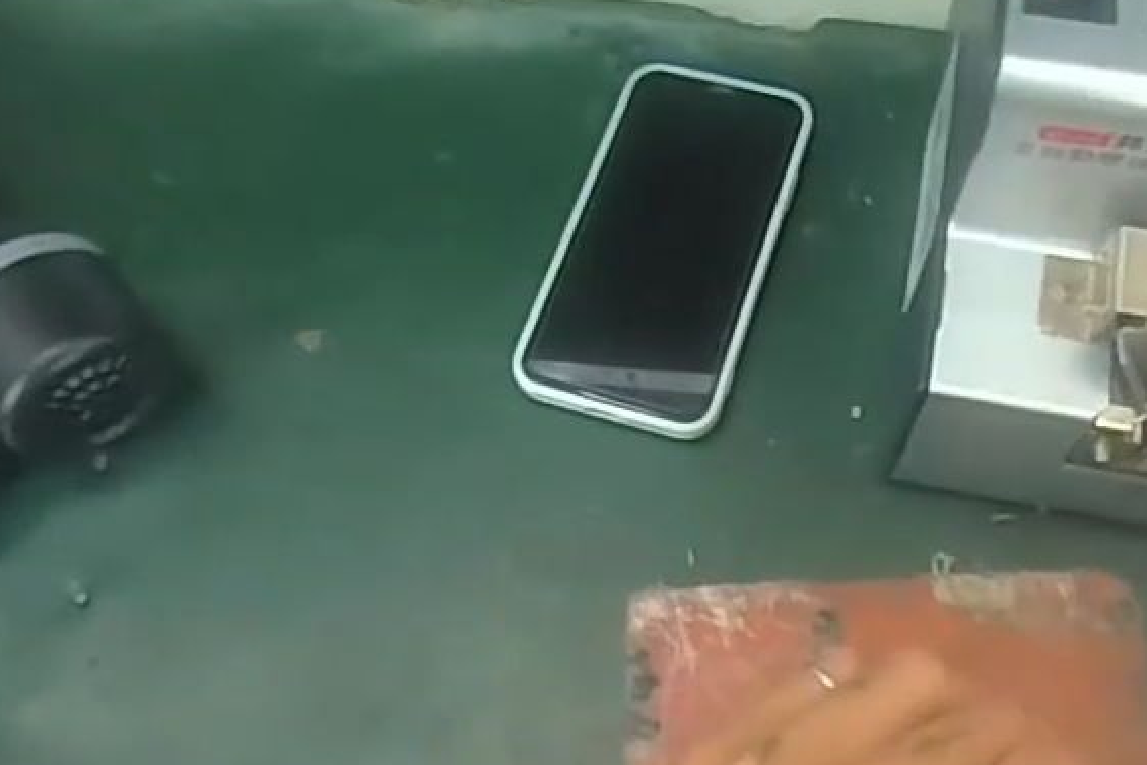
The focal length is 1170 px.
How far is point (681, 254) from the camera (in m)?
0.420
